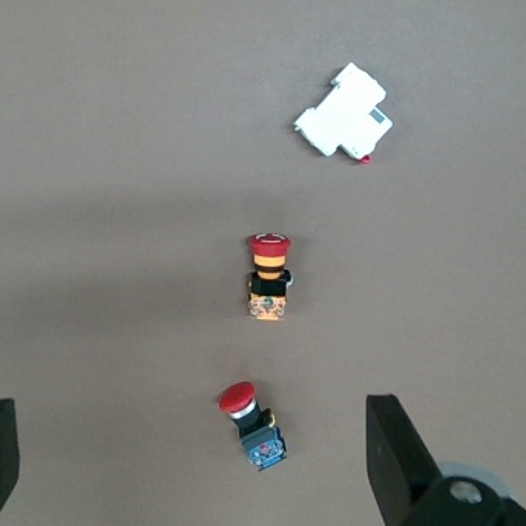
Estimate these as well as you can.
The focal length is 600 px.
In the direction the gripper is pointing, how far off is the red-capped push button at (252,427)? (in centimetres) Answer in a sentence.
Measured along the approach axis, the fingertips are short of the red-capped push button at (252,427) by 38.9 centimetres.
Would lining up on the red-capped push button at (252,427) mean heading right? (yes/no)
yes
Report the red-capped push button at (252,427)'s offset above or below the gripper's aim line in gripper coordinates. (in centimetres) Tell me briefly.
Move the gripper 21.7 centimetres down.
